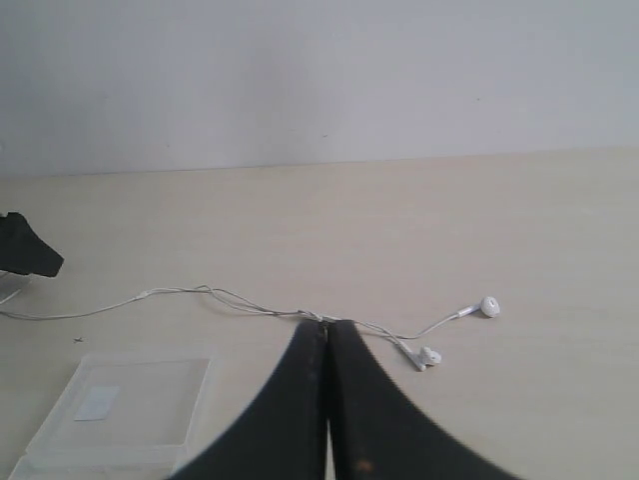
the case at (130,405) z distance from camera: 0.37 m
pixel (117,218) depth (from camera): 0.65 m
closer one (pixel (472,464), pixel (565,46)): pixel (472,464)
which nearer pixel (477,63) vs pixel (149,285): pixel (149,285)
sensor-to-pixel (22,285) distance: 0.54 m
